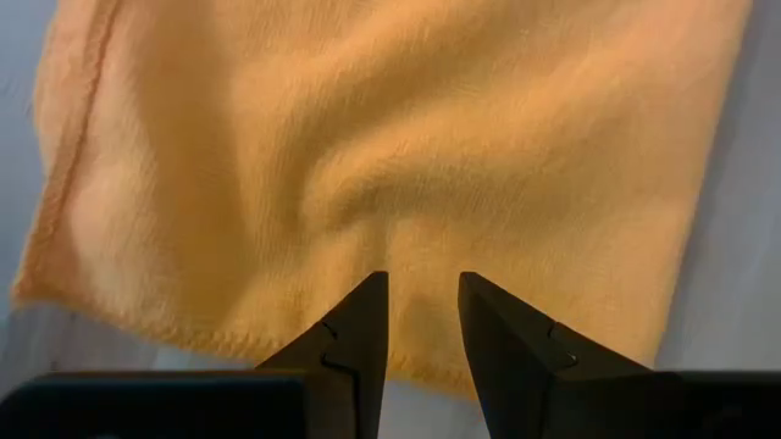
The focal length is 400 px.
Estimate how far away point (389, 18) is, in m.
0.115
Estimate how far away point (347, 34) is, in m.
0.117
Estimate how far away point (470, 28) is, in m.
0.117
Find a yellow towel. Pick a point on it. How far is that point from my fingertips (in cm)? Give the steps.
Where the fingertips would meet: pixel (430, 292), depth ≈ 11.0 cm
Yellow towel: pixel (297, 144), depth ≈ 11.4 cm
Ahead = object depth − fingertip depth = 11.4 − 11.0 = 0.4 cm
Right of the fingertips ≈ -3.8 cm
Down from the fingertips ≈ -4.2 cm
Total distance = √(ahead² + right² + down²) = √(0.4² + (-3.8)² + (-4.2)²) = 5.7 cm
